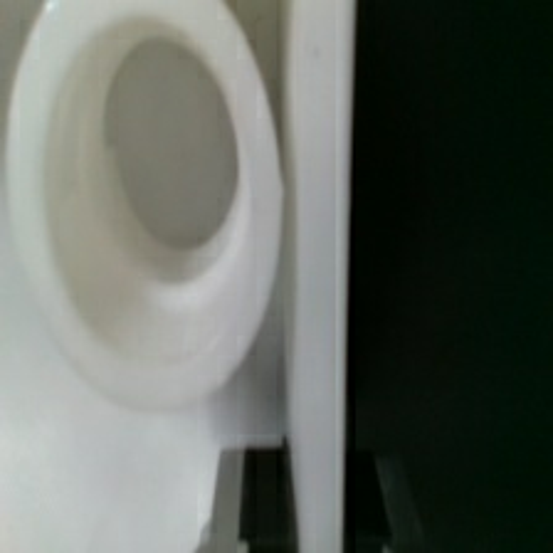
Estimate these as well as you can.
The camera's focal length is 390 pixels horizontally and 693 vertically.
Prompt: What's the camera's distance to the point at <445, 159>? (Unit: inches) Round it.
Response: 4 in

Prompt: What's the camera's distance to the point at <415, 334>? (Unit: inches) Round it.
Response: 5 in

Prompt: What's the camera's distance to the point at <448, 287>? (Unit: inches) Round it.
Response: 4 in

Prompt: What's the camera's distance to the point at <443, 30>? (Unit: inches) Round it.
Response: 4 in

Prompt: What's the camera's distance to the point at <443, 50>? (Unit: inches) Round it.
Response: 4 in

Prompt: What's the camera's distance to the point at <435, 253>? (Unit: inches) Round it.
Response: 4 in

